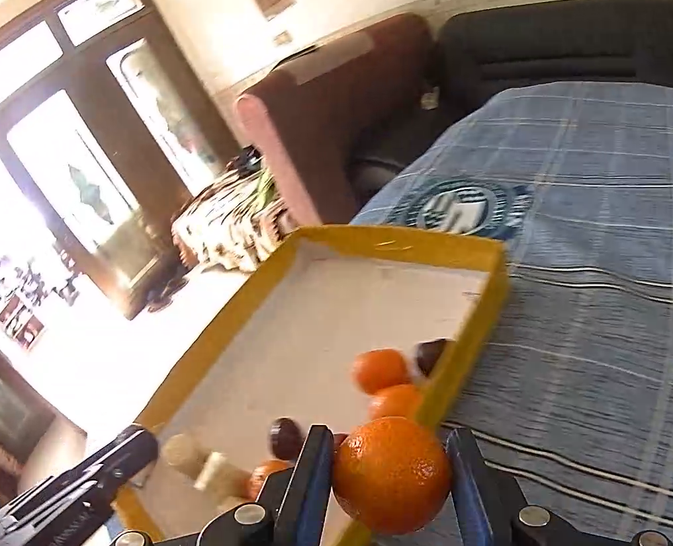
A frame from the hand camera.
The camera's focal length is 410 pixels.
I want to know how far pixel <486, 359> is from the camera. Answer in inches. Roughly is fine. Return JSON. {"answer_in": 10}
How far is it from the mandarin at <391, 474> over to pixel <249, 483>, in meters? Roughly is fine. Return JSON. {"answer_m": 0.18}
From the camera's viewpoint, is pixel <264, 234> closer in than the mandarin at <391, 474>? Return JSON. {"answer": false}
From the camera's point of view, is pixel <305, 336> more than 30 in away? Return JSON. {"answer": false}
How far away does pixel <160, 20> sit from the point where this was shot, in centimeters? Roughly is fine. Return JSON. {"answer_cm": 264}
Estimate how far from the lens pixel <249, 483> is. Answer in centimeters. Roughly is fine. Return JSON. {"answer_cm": 23}
